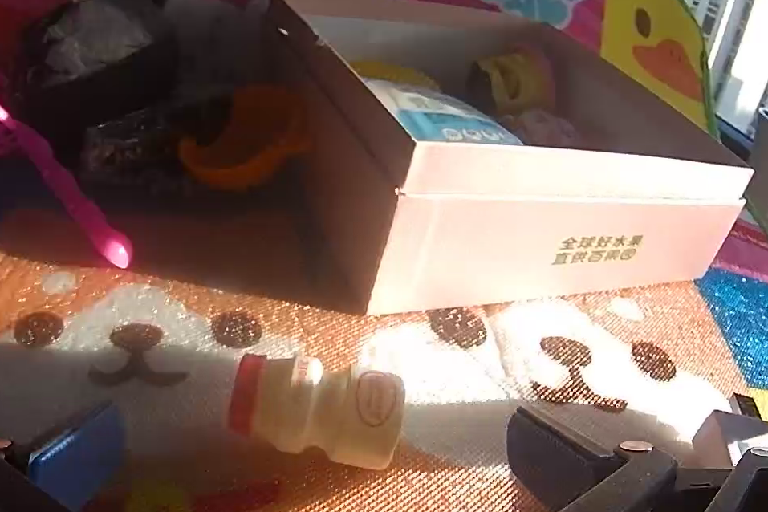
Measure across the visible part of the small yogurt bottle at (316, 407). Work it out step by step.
Real size ≈ 4.3 cm
Opposite edges: (232, 393), (402, 423)
Size in pixels = √((402 - 232)² + (423 - 393)²) = 173 px
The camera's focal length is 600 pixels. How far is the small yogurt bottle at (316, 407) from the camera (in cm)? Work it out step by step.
Distance = focal length · real size / size in pixels = 600 · 4.3 / 173 = 14.9 cm
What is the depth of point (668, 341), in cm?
22.5
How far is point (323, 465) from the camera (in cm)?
15.8
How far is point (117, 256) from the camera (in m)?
0.20
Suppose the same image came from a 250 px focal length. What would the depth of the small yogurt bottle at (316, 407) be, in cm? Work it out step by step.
Distance = focal length · real size / size in pixels = 250 · 4.3 / 173 = 6.2 cm
